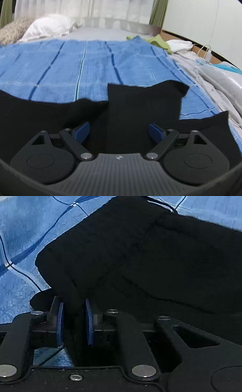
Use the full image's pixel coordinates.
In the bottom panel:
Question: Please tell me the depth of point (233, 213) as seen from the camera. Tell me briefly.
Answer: Estimated at 11.4 inches.

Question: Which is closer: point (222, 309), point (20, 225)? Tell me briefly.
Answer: Point (222, 309) is closer to the camera.

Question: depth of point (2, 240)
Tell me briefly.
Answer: It's about 8.0 inches away.

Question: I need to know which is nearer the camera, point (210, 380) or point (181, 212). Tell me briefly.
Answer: Point (210, 380) is the nearer one.

